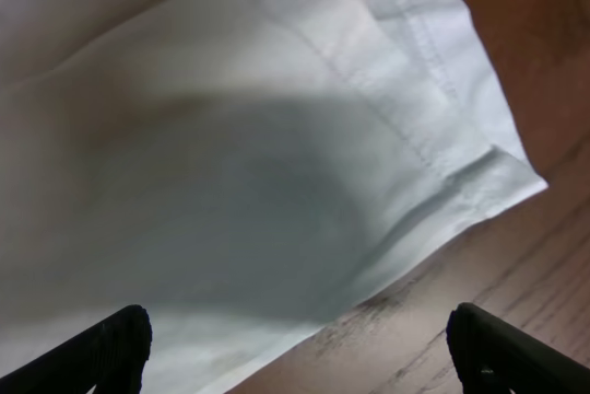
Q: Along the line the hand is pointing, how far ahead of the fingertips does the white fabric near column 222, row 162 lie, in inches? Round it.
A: Approx. 2 inches
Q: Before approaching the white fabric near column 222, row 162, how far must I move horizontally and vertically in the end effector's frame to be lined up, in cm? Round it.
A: Left by 3 centimeters / up by 3 centimeters
